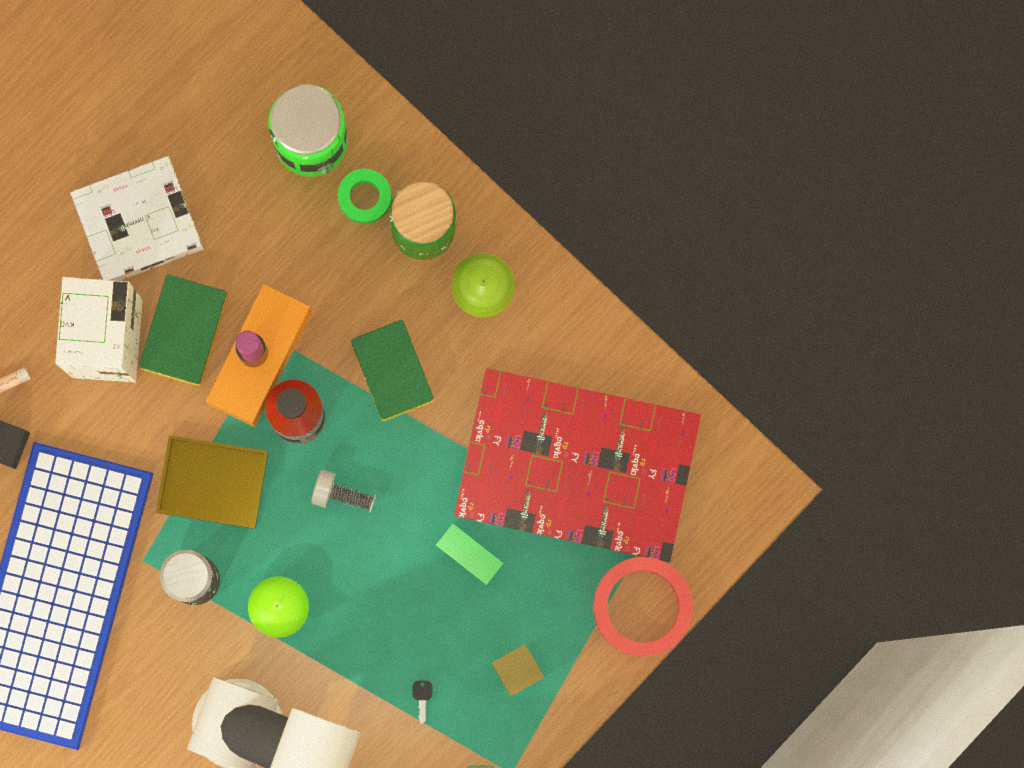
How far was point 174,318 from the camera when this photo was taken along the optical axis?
11.488 ft

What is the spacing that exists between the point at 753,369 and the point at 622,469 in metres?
0.951

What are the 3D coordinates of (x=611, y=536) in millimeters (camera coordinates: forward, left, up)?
(3497, -105, -161)

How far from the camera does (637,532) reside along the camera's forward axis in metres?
3.498

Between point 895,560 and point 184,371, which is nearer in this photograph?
point 184,371

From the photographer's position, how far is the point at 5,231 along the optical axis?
3.534 m

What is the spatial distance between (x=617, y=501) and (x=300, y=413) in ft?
1.212

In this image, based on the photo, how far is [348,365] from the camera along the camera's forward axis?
3.528 metres

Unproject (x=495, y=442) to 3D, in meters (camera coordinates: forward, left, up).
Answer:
(3.503, 0.017, -0.062)

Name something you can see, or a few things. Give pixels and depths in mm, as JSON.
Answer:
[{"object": "jar", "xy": [308, 130], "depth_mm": 3407}, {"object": "sponge", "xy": [183, 330], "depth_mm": 3500}]

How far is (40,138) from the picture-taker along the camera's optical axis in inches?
139.52

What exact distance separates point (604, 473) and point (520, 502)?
94 mm

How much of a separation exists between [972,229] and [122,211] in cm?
139.7

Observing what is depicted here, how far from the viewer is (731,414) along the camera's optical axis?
11.587 ft

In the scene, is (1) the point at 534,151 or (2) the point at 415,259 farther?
(1) the point at 534,151

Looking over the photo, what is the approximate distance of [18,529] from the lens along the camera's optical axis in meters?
3.488

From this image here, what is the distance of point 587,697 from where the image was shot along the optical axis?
11.485 feet
